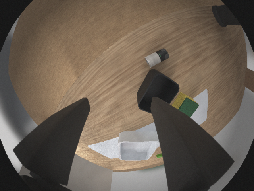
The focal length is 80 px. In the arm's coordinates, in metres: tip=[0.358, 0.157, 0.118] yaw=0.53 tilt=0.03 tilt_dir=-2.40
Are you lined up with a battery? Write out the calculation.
Battery: at (156, 57)
Going straight down, the gripper lands at: (124, 77)
Offset right in the image: about 0.070 m
Offset up in the image: about 0.052 m
Image right, in the arm's axes = (cos(yaw), sin(yaw)) = (cos(0.53), sin(0.53)) = (0.863, 0.506)
Image up, in the arm's axes = (-sin(yaw), cos(yaw)) = (-0.506, 0.863)
Move = offset right * image right + offset up * image up = 0.070 * (0.863, 0.506) + 0.052 * (-0.506, 0.863) = (0.034, 0.080) m
New position = tip + move = (0.358, 0.157) + (0.034, 0.080) = (0.392, 0.237) m
Length of the move = sqrt(0.034^2 + 0.080^2) = 0.087 m
Lined up (within 0.02 m)? 0.087 >= 0.02, so no
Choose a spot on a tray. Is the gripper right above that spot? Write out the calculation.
Tray: at (156, 89)
Going straight down, the gripper lands at: (124, 77)
Offset right in the image: about 0.083 m
Offset up in the image: about -0.031 m
Image right, in the arm's axes = (cos(yaw), sin(yaw)) = (cos(0.53), sin(0.53)) = (0.863, 0.506)
Image up, in the arm's axes = (-sin(yaw), cos(yaw)) = (-0.506, 0.863)
Move = offset right * image right + offset up * image up = 0.083 * (0.863, 0.506) + (-0.031) * (-0.506, 0.863) = (0.087, 0.015) m
New position = tip + move = (0.358, 0.157) + (0.087, 0.015) = (0.445, 0.172) m
Length of the move = sqrt(0.087^2 + 0.015^2) = 0.088 m
Lined up (within 0.02 m)? 0.088 >= 0.02, so no
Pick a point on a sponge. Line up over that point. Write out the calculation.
Sponge: at (185, 104)
Going straight down, the gripper lands at: (124, 77)
Offset right in the image: about 0.164 m
Offset up in the image: about -0.056 m
Image right, in the arm's axes = (cos(yaw), sin(yaw)) = (cos(0.53), sin(0.53)) = (0.863, 0.506)
Image up, in the arm's axes = (-sin(yaw), cos(yaw)) = (-0.506, 0.863)
Move = offset right * image right + offset up * image up = 0.164 * (0.863, 0.506) + (-0.056) * (-0.506, 0.863) = (0.170, 0.035) m
New position = tip + move = (0.358, 0.157) + (0.170, 0.035) = (0.528, 0.192) m
Length of the move = sqrt(0.170^2 + 0.035^2) = 0.174 m
Lined up before moving (within 0.02 m)? 0.174 >= 0.02, so no
